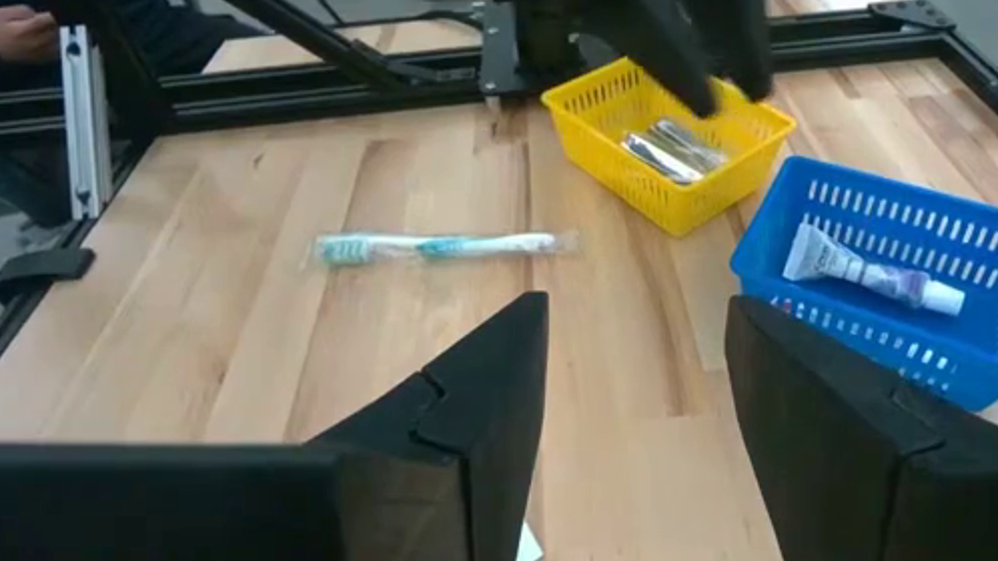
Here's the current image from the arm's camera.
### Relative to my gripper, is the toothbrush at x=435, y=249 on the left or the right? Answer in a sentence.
To reach the toothbrush at x=435, y=249, the hand has to go left.

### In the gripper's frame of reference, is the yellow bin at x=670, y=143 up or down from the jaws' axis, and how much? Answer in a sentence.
For the arm to point straight at the yellow bin at x=670, y=143, its up/down shift in the end effector's frame is 7.6 centimetres down.

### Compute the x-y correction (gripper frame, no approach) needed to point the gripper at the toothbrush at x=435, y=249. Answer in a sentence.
Aligning the claw with the toothbrush at x=435, y=249 in the gripper's own frame takes 11.4 centimetres left and 12.5 centimetres down.

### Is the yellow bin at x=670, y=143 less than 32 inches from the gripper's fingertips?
Yes

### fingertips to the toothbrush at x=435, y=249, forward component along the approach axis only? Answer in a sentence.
Moving straight along its axis, the tool tip reaches the level of the toothbrush at x=435, y=249 after 30.0 centimetres.

